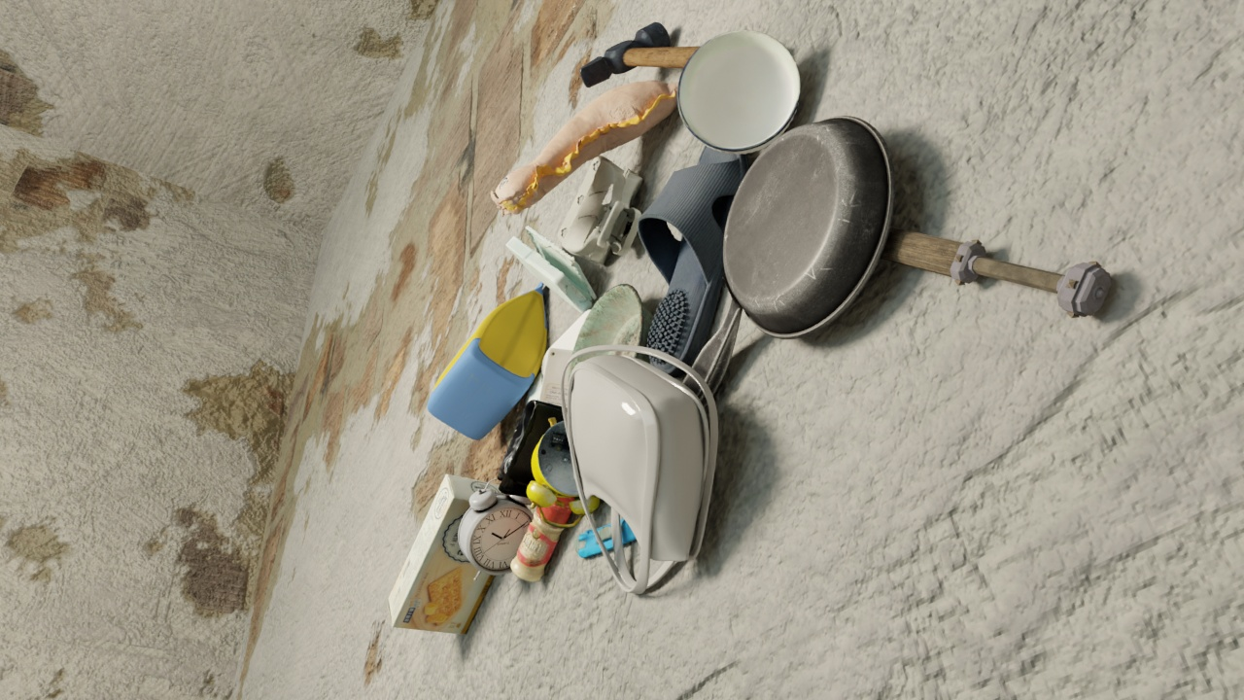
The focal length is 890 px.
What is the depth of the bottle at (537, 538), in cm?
102.3
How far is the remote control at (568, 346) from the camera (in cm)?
114.8
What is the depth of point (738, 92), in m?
0.845
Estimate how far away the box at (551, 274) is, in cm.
119.6
